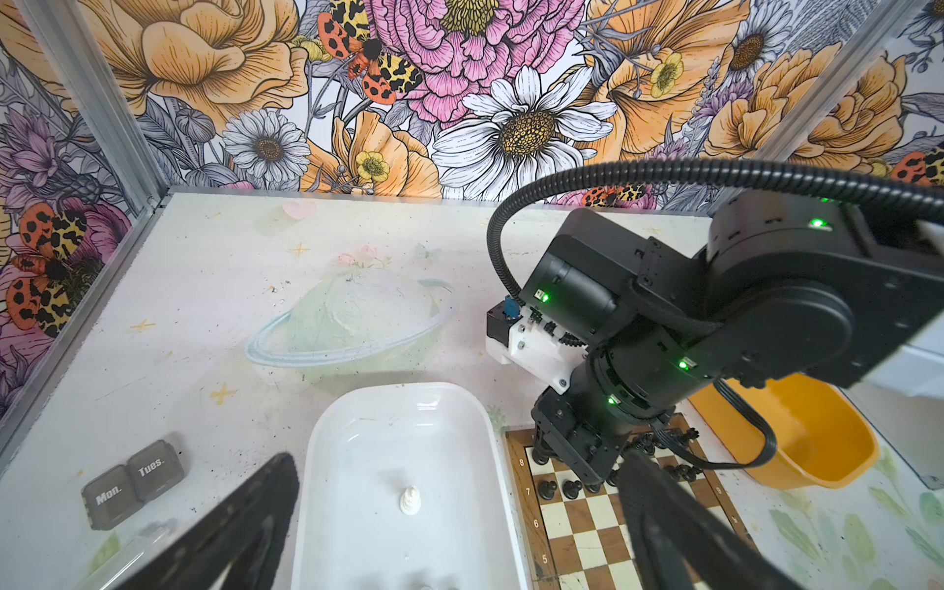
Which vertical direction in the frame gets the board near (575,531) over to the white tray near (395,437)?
up

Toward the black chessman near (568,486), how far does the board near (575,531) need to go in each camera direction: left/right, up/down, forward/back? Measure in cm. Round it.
left 0, up 3, forward 2

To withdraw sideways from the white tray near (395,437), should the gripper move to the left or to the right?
right

